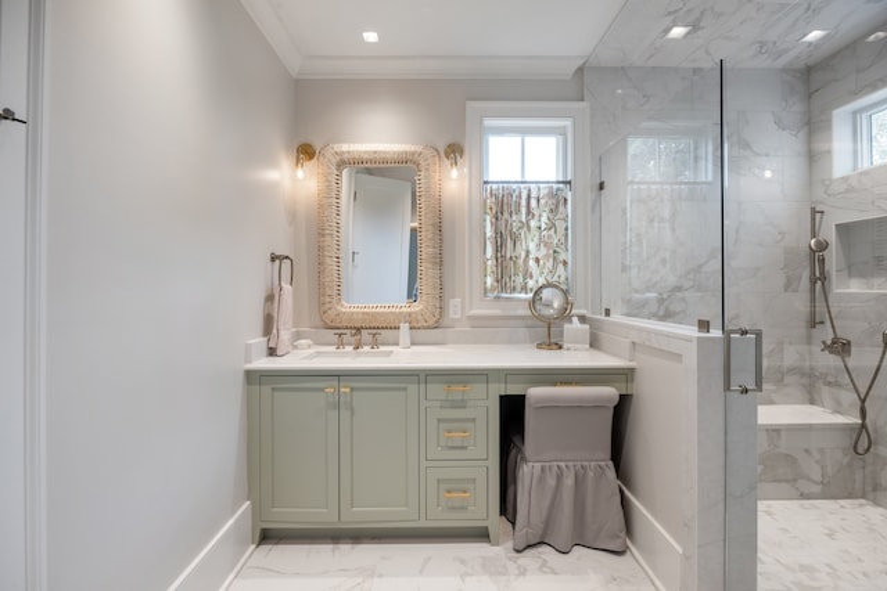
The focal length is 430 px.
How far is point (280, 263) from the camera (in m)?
2.275
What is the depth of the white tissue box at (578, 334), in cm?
246.3
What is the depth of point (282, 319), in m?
2.186
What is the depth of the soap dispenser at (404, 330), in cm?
251.2
